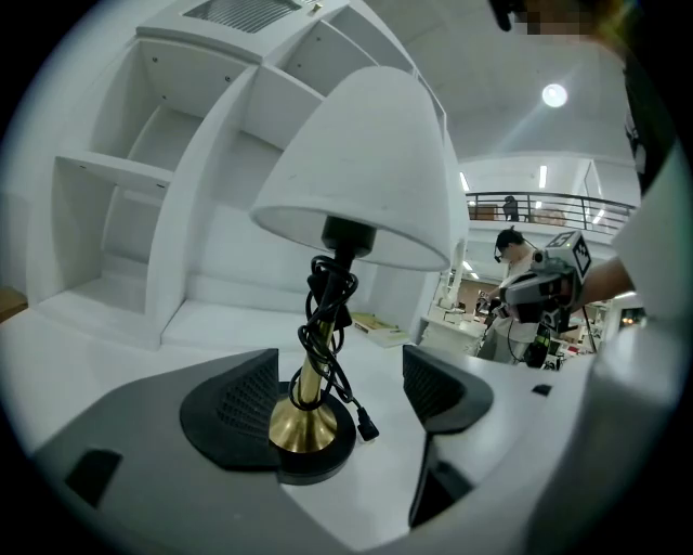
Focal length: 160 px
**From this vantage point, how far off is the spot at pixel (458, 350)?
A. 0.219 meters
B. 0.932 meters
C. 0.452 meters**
B

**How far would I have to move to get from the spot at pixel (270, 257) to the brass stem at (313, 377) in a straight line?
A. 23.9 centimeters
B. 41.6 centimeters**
B

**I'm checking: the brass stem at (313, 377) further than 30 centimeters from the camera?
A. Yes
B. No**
B

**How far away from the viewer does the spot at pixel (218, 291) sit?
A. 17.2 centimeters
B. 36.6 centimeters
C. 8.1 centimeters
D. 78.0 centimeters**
B

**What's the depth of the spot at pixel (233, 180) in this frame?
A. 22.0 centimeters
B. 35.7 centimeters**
B

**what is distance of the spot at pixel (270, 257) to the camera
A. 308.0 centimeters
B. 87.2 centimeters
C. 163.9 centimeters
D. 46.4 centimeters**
D

